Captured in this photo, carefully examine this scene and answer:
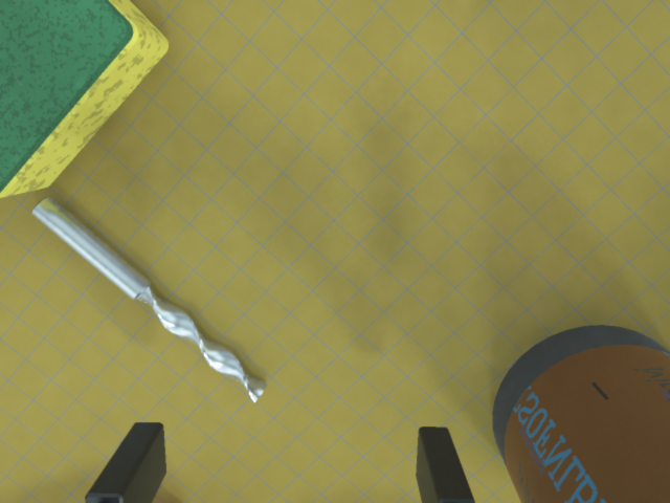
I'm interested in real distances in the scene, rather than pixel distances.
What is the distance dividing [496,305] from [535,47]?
75 millimetres

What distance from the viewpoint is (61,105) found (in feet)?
0.410

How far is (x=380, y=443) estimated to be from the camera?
0.584ft

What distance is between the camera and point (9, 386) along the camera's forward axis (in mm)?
178

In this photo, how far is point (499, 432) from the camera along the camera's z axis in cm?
16.5

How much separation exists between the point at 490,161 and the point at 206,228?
86 mm

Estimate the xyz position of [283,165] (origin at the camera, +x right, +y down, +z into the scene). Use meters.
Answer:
(-0.015, -0.025, 0.157)

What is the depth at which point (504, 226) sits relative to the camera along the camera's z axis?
15.9cm

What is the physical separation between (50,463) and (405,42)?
7.09 inches

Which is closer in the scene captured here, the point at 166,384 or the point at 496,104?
the point at 496,104

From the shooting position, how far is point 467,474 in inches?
7.07

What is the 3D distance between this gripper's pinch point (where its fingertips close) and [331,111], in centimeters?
9.2

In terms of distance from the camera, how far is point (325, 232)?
0.161 m

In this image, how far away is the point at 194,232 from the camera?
16.3 centimetres

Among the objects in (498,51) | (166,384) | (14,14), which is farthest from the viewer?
(166,384)

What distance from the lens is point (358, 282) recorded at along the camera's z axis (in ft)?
0.541

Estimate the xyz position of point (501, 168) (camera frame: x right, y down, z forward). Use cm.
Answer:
(4.8, -2.4, 15.5)

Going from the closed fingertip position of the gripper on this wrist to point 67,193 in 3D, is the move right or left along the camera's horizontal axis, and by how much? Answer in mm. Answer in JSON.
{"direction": "left", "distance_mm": 70}

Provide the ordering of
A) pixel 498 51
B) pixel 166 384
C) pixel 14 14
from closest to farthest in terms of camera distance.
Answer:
pixel 14 14, pixel 498 51, pixel 166 384

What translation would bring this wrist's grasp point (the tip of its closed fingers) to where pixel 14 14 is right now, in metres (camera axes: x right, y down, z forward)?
(-0.061, -0.103, -0.015)

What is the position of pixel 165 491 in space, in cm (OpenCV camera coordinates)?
(-5.9, 8.4, 18.6)

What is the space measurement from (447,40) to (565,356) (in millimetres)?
95

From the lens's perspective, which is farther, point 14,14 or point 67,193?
point 67,193

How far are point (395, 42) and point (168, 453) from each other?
15.0 centimetres

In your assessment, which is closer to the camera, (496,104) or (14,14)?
(14,14)

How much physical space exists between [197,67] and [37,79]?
0.043m
